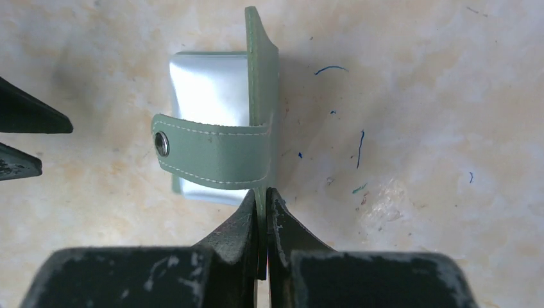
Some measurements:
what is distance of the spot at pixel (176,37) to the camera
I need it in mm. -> 201 millimetres
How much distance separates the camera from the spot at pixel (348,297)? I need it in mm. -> 30 millimetres
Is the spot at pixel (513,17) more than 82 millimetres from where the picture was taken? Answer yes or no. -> yes
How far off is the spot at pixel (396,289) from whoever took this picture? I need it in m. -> 0.031 metres
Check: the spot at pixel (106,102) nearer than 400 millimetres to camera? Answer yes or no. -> yes
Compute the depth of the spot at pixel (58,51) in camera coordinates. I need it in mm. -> 227 millimetres
